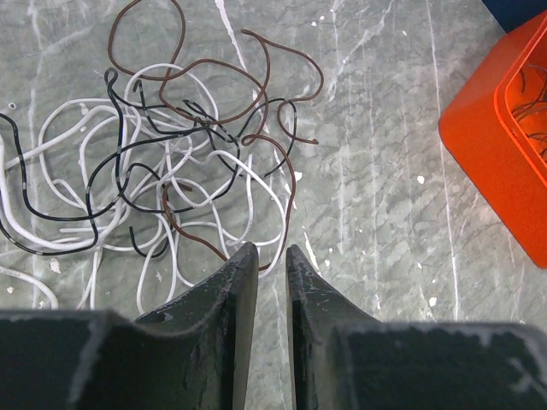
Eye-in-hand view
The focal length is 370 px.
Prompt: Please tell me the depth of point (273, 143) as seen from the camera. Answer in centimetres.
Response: That's 24.1 centimeters.

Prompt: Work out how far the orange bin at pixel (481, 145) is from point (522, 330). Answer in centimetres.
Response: Around 29.5 centimeters, point to point.

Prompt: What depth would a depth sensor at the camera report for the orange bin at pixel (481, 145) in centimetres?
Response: That's 28.5 centimeters.

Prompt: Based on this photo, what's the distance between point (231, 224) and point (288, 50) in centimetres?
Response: Roughly 13.2 centimeters in a straight line.

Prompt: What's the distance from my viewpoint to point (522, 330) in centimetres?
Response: The camera is 3.3 centimeters from point (522, 330).

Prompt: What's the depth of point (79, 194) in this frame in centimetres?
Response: The camera is 19.0 centimeters from point (79, 194).

